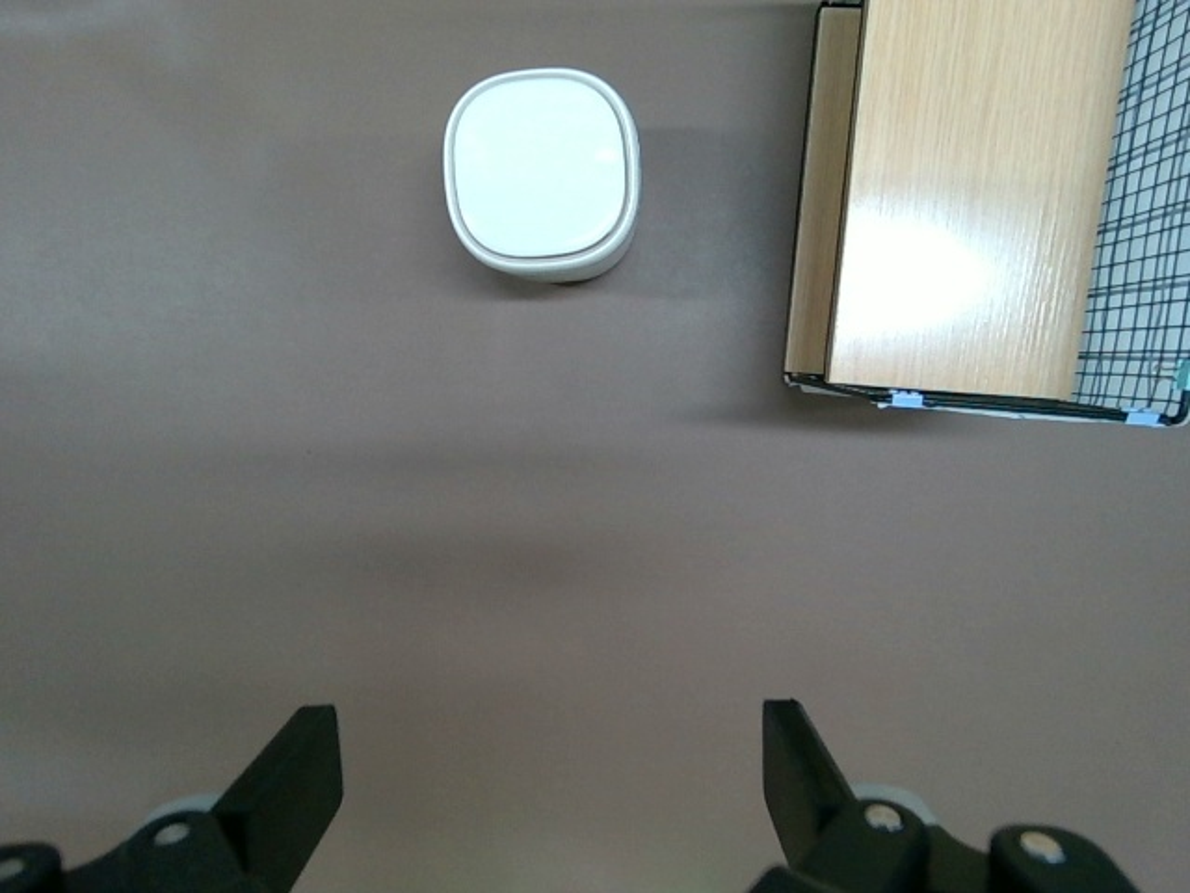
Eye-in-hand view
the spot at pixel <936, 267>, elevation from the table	16 cm
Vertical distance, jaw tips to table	48 cm
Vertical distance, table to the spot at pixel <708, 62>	0 cm
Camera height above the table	63 cm
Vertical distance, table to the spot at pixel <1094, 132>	16 cm
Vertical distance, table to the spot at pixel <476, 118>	14 cm
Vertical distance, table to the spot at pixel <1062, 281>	16 cm
